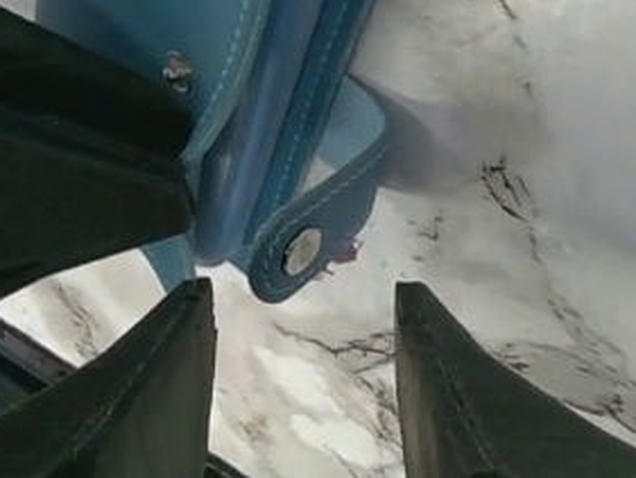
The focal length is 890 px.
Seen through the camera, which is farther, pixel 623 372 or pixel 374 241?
pixel 374 241

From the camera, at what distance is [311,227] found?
16.1cm

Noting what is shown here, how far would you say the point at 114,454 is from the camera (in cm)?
8.5

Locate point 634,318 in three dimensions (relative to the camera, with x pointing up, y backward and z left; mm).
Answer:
(-15, -167, -60)

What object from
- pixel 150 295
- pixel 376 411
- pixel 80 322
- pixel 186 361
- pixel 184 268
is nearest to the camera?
pixel 186 361

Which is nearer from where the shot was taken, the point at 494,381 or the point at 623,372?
the point at 494,381

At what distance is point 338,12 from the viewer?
0.164 metres

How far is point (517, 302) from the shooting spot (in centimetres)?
18.1

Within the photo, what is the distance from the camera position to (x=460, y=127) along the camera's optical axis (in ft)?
0.559

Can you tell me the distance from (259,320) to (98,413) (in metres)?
0.140

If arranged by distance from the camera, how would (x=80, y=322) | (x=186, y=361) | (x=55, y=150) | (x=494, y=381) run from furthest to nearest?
1. (x=80, y=322)
2. (x=55, y=150)
3. (x=186, y=361)
4. (x=494, y=381)

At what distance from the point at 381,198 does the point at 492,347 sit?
40 millimetres

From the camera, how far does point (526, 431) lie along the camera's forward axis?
84 millimetres

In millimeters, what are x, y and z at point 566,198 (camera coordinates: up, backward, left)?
(8, -164, -46)

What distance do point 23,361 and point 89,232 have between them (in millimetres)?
184

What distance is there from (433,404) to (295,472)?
166mm

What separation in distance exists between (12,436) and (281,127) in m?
0.098

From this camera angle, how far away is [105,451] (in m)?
0.082

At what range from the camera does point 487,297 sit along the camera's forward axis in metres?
0.185

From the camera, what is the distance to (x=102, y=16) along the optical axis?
0.185m

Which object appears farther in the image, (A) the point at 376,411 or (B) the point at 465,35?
(A) the point at 376,411

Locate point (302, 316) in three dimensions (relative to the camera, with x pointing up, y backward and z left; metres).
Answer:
(-0.019, -0.221, 0.004)
